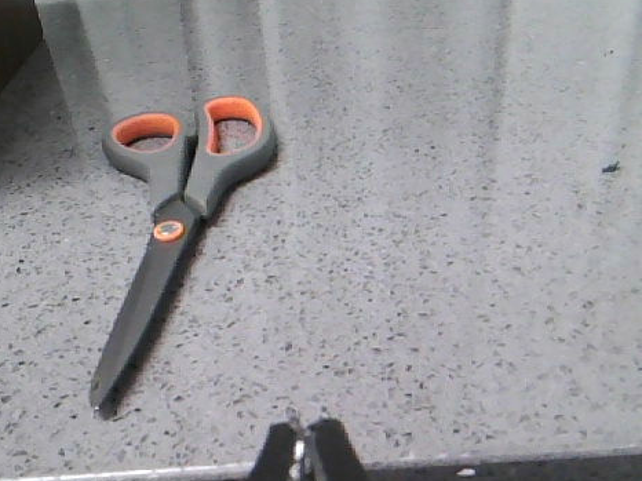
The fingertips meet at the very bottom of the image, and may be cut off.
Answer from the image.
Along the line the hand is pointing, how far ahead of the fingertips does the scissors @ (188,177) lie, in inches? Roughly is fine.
7
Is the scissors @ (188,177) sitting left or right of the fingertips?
left
